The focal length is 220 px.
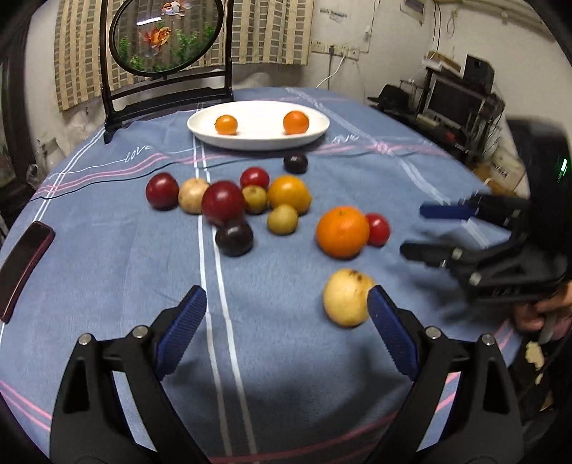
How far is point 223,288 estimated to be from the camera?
0.494 feet

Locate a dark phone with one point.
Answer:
[23, 260]

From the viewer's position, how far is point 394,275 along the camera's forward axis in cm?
16.7

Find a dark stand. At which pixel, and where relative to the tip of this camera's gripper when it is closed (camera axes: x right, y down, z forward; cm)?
[169,106], offset (-30.4, -34.9, 32.5)

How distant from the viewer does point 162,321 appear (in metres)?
0.076

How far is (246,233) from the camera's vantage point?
0.170 m

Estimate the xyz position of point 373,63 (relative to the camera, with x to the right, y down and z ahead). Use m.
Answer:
(0.588, -1.097, 1.084)

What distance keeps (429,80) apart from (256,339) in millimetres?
1826

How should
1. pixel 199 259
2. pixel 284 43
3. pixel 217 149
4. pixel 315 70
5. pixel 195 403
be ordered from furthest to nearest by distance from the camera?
pixel 315 70, pixel 284 43, pixel 217 149, pixel 199 259, pixel 195 403

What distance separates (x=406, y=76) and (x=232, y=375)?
186.0 cm

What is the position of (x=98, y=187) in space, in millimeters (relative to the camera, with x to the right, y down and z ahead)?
(-276, -58, 231)

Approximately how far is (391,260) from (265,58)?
1086 millimetres

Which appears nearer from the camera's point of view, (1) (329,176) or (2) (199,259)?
(2) (199,259)

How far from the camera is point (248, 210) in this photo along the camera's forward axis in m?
0.209

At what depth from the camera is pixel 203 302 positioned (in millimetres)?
107

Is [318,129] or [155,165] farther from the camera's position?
[318,129]

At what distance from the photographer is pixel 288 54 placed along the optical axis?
876mm

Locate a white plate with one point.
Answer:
[257,141]

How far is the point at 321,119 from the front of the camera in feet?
1.244

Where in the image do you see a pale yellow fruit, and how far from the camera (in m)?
(346, 298), 0.121 m

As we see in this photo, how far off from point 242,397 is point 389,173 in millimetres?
317

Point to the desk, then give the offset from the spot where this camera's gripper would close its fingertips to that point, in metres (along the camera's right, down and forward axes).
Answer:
[107,285], offset (-0.150, 0.015, 0.004)
